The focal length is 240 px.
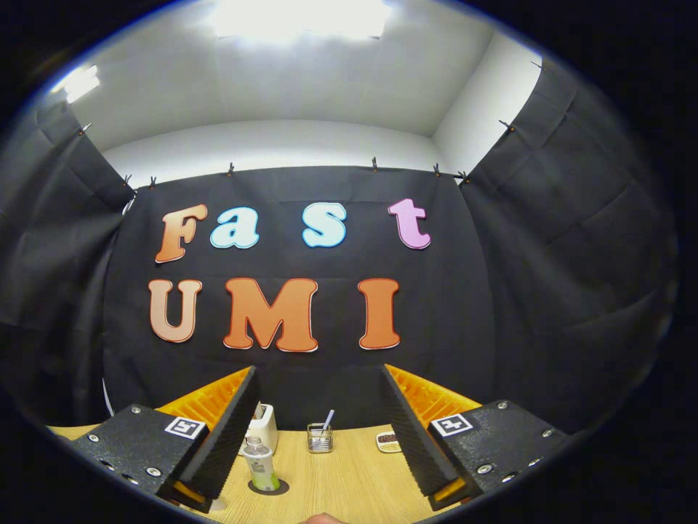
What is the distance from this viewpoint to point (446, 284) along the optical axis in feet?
2.86

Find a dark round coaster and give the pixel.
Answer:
[283,486]

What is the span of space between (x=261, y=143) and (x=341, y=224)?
55.88 inches

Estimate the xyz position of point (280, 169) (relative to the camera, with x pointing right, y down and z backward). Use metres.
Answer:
(-0.334, -0.542, -1.093)

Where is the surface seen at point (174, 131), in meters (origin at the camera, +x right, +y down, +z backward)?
(-1.781, -1.666, -1.650)

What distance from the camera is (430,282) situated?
2.863ft

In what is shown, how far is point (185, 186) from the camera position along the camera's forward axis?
1.01 metres

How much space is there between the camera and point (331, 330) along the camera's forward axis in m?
0.76

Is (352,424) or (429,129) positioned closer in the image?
(352,424)

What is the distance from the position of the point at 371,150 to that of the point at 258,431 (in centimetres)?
218.7

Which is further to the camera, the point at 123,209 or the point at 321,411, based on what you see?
the point at 123,209

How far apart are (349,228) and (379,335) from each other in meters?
0.48

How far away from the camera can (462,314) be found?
819 millimetres

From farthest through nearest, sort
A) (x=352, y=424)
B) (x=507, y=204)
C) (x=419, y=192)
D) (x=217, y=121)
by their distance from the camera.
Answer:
(x=217, y=121) → (x=419, y=192) → (x=507, y=204) → (x=352, y=424)

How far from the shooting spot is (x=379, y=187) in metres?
1.08

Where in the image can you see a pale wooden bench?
(350, 480)

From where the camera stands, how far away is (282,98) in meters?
1.60

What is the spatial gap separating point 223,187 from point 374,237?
0.79 metres

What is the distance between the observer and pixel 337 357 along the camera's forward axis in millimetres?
725
